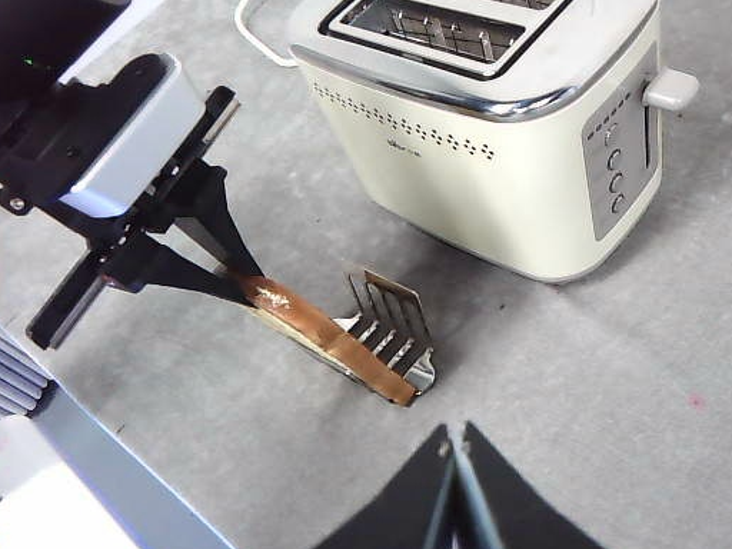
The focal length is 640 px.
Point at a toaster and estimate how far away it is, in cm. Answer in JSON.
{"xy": [489, 116], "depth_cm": 36.0}
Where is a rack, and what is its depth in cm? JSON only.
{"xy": [396, 326], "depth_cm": 51.3}
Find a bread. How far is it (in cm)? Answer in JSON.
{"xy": [330, 343], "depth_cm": 38.9}
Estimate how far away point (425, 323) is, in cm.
48.0
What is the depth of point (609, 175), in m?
0.42
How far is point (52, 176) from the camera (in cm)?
26.6
